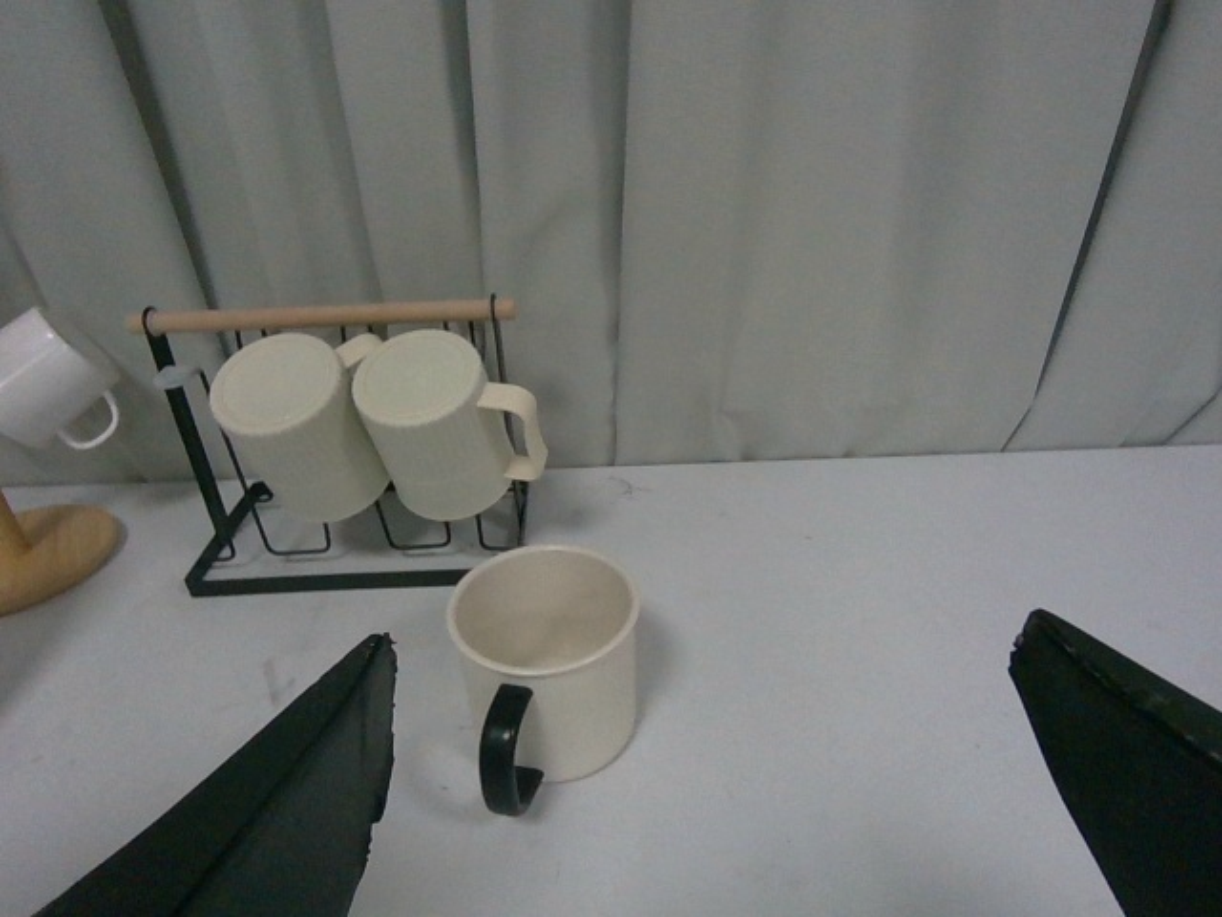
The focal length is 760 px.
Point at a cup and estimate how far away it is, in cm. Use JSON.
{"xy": [541, 619], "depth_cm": 43.0}
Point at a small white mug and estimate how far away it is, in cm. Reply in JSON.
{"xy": [281, 402], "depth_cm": 41.8}
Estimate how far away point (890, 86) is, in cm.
46.3
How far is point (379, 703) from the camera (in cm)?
9.6
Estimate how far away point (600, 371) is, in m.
0.578
